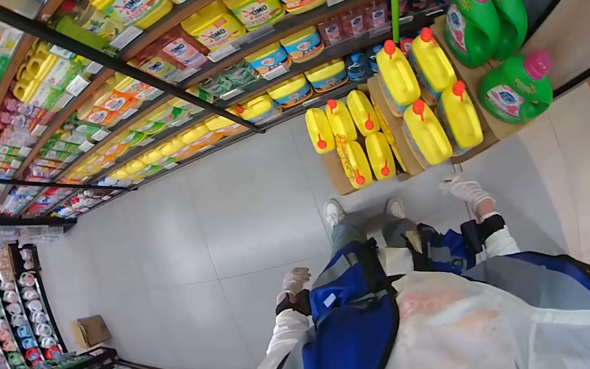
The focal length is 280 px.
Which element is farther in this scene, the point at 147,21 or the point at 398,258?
the point at 147,21

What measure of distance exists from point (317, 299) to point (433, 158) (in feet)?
1.497

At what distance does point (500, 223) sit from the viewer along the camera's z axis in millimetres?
449

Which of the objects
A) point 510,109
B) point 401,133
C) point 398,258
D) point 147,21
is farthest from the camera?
point 401,133

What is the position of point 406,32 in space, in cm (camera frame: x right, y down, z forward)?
(53.6, -70.3, 107.9)

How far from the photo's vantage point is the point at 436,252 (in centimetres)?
48.1

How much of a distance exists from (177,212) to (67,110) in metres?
1.198

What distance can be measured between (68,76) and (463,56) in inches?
51.01

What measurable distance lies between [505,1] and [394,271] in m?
0.765

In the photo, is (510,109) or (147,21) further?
(510,109)

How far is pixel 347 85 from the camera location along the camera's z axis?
1.420 m

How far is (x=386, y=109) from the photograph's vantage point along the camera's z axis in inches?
36.03

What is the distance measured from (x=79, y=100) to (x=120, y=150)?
0.655 meters

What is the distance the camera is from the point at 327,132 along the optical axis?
103.6 centimetres

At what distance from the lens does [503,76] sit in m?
0.540

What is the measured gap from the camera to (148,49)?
70.4cm

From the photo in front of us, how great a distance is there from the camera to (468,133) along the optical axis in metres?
0.614

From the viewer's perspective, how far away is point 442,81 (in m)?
0.648

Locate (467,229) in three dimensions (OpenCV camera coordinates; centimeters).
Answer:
(34.5, 10.0, 47.3)

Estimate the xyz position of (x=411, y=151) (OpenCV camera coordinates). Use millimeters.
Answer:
(392, -104, 862)

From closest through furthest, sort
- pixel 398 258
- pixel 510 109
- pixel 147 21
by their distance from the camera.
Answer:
pixel 398 258 < pixel 147 21 < pixel 510 109

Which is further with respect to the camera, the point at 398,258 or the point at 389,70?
the point at 389,70

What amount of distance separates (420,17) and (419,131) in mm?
671
